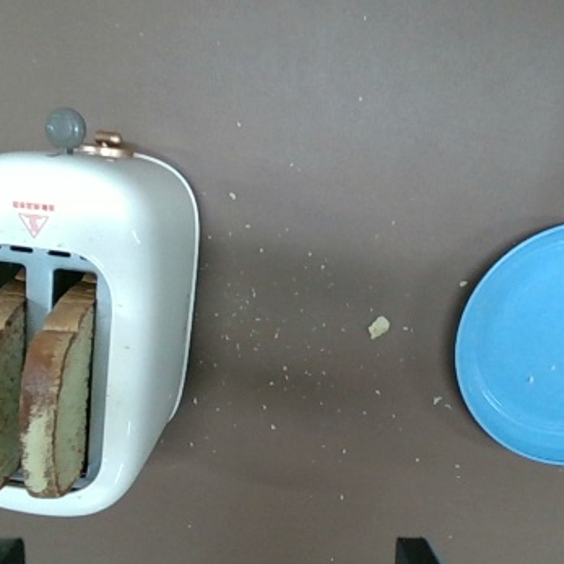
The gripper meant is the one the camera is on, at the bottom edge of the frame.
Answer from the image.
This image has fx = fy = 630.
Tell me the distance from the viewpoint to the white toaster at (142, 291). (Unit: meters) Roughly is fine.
0.36
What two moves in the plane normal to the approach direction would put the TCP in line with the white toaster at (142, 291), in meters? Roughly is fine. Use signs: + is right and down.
(-0.05, -0.06)
